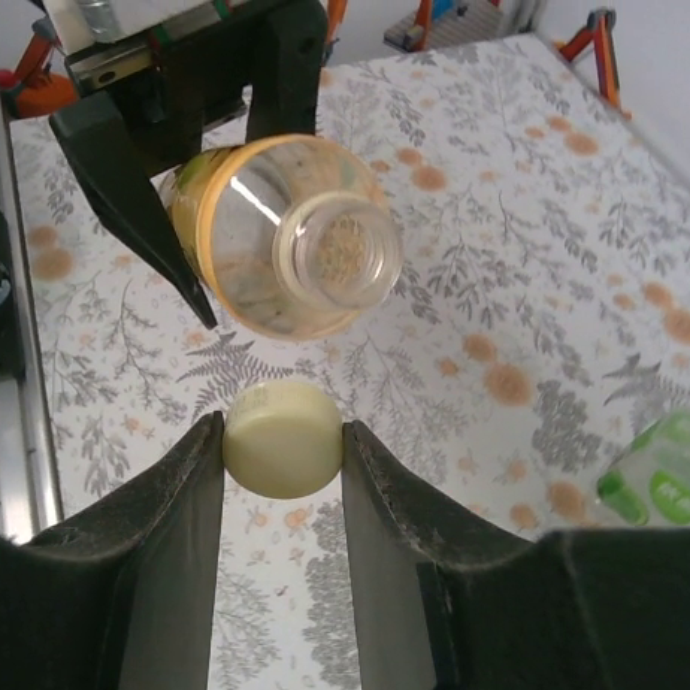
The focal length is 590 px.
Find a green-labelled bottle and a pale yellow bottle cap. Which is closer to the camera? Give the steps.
Green-labelled bottle: at (677, 466), depth ≈ 36.6 cm
Pale yellow bottle cap: at (281, 433), depth ≈ 14.1 cm
Depths: 14.1 < 36.6
Closer: pale yellow bottle cap
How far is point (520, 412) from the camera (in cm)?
49.8
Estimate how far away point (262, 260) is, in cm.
16.8
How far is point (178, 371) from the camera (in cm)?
50.8
